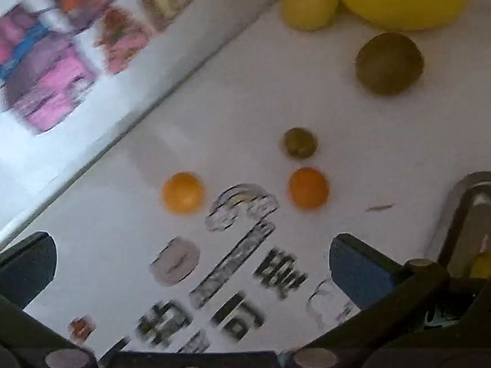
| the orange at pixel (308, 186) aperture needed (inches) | 1.3 |
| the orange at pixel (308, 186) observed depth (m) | 0.318 |
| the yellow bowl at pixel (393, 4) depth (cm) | 35.5 |
